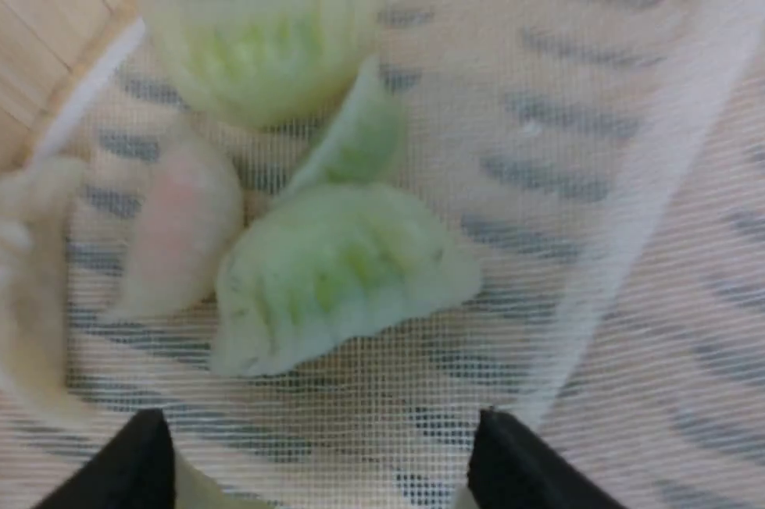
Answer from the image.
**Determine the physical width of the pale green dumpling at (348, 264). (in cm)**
Maybe 3.1 cm.

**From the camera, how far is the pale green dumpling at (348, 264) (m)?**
0.136 m, roughly.

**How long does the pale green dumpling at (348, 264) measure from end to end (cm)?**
Approximately 4.9 cm.

